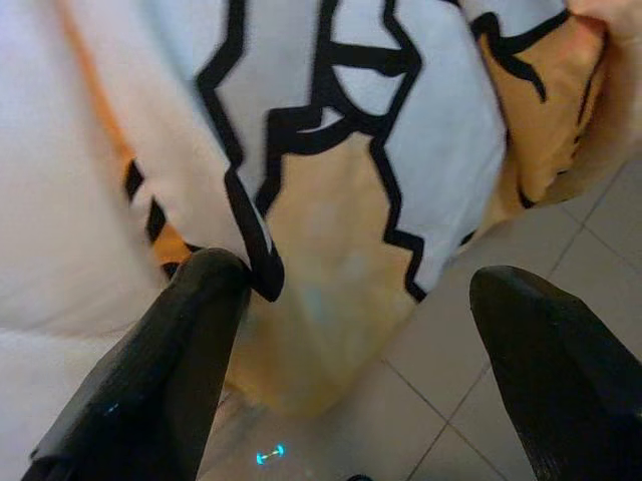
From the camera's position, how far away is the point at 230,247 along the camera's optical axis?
9.6 centimetres

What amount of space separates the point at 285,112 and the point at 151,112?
0.102 feet

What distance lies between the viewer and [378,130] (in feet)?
0.388

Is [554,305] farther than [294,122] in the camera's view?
No

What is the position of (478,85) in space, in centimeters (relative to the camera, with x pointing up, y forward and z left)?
(5.6, 14.4, -5.5)

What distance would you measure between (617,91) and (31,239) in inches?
9.75

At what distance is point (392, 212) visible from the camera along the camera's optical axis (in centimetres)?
13.1

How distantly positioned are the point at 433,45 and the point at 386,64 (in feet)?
0.071

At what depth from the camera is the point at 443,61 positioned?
0.130 m

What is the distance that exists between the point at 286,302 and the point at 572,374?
0.069 m

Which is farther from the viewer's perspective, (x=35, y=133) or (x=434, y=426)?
(x=434, y=426)

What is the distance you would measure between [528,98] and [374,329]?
0.109m

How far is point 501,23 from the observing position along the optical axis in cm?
14.1

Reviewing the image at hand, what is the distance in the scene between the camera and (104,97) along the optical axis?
0.083 meters

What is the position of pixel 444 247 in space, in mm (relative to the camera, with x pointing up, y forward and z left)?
(-1, 156, -46)

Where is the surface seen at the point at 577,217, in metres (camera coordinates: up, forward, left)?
(0.056, 0.897, -0.558)

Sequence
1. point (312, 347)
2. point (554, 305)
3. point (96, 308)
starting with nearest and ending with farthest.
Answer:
point (554, 305) < point (96, 308) < point (312, 347)

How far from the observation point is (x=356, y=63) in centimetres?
11.0

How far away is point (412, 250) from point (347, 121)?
54 mm

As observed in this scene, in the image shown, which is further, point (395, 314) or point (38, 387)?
point (395, 314)

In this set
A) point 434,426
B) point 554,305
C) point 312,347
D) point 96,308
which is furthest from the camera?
point 434,426

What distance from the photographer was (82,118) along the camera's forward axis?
0.279ft

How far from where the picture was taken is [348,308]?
0.425 ft
